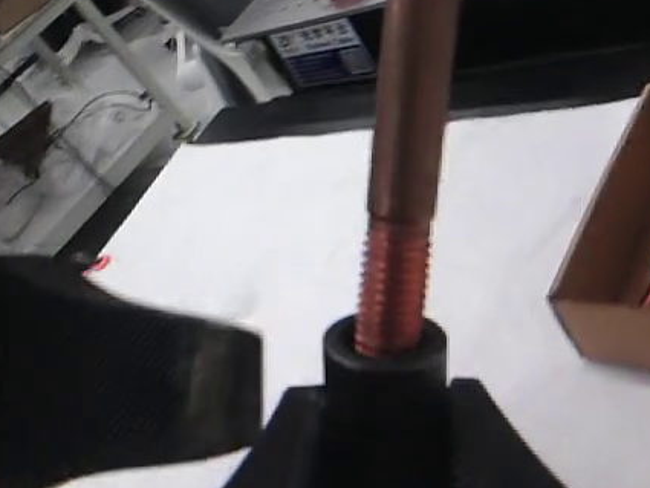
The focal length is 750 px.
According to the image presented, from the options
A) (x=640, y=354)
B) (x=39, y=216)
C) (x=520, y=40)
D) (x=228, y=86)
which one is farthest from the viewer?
(x=39, y=216)

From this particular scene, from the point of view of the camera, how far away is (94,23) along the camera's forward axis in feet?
6.59

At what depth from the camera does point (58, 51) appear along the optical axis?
261.3cm

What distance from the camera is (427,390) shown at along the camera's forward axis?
0.329 ft

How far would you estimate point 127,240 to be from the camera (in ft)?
2.34

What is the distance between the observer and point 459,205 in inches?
20.16

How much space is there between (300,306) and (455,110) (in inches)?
8.29

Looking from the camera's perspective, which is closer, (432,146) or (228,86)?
(432,146)

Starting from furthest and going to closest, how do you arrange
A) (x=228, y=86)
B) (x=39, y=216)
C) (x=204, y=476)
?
(x=39, y=216) > (x=228, y=86) > (x=204, y=476)

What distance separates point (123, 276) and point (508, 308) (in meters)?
0.37

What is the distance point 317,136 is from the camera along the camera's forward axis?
0.69 metres

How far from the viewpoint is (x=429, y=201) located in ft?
0.31

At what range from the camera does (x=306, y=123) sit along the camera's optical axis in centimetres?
71.4

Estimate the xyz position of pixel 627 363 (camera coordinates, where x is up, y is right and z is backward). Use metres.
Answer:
(-0.058, 0.147, -0.358)

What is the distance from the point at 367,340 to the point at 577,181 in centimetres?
40.5

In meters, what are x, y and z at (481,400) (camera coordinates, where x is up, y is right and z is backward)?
(-0.023, 0.023, -0.111)

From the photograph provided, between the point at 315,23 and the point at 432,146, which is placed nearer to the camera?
the point at 432,146

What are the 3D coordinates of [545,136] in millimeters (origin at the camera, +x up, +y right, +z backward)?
(75, 155, -519)

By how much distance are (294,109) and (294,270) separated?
0.25 metres

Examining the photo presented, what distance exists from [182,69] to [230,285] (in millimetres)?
889

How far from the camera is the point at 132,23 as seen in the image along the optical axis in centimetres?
266.1

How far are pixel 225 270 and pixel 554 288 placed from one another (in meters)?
0.31

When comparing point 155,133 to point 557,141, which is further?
point 155,133
